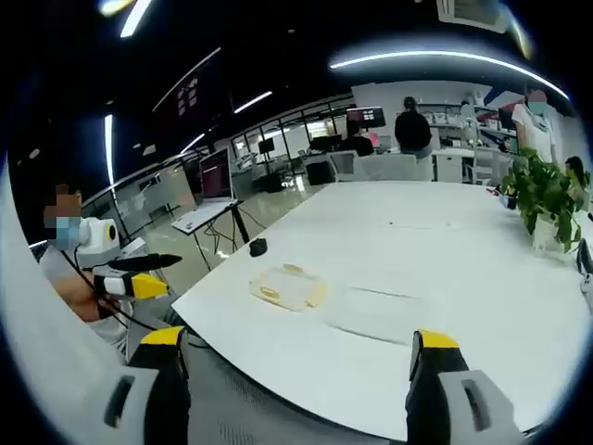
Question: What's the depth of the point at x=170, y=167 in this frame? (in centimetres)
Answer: 458.6 cm or so.

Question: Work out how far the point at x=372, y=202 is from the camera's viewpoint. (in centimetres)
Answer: It's 83.4 cm away.

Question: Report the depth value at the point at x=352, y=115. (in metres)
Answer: It's about 2.496 m away.

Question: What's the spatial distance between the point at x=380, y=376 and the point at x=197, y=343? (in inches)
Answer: roughly 14.4 in

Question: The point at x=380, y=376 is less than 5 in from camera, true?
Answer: no

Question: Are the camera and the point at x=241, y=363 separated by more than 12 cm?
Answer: yes

